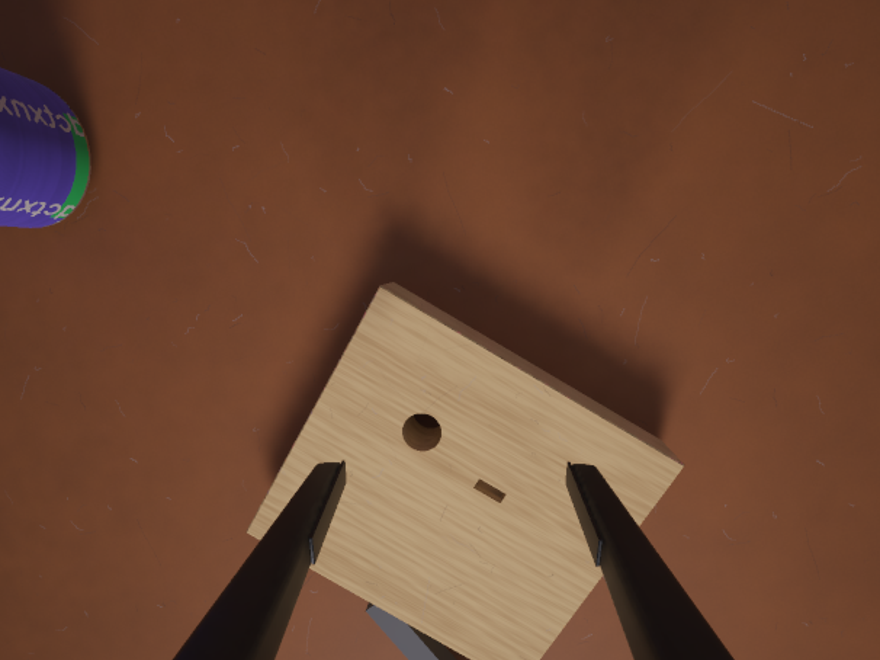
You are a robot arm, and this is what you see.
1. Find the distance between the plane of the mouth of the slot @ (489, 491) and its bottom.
about 0.4 cm
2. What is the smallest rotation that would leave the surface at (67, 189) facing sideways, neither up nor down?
about 0 deg
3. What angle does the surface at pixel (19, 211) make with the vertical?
about 0 deg
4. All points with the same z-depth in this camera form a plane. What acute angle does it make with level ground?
about 10 deg
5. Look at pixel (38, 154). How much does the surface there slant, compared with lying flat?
about 90 deg
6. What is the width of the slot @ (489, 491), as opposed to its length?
about 0.4 cm
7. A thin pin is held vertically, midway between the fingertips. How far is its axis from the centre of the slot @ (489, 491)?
about 2.5 cm
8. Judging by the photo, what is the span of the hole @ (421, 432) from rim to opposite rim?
about 1.4 cm
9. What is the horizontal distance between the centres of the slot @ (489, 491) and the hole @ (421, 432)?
about 3.2 cm
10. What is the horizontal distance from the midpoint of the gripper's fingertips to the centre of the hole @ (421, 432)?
about 1.5 cm
